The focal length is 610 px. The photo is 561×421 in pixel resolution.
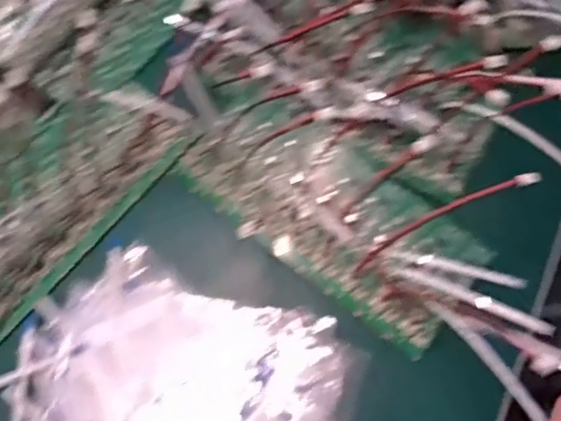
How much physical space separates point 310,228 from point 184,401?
0.13 metres

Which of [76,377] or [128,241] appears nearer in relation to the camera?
[76,377]

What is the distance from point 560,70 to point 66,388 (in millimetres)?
393

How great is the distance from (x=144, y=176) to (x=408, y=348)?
0.658 feet

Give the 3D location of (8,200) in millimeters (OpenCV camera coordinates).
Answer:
(-179, -7, 403)

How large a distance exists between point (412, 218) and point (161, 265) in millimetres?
161

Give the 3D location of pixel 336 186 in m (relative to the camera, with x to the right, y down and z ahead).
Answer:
(0.037, -0.015, 0.399)

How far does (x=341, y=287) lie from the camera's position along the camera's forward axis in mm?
377

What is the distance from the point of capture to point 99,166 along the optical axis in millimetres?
410

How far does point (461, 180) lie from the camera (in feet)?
1.32

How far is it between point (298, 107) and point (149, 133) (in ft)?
0.34

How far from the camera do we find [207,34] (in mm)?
395

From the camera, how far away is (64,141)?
42.2 centimetres

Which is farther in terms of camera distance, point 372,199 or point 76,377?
point 372,199

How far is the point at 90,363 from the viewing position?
0.35 metres

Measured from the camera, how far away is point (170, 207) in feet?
1.31

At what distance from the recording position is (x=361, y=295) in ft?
1.23

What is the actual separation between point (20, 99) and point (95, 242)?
0.13 m

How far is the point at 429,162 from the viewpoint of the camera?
0.41m

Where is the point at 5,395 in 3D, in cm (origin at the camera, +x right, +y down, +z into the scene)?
(-15.9, 10.6, 35.3)
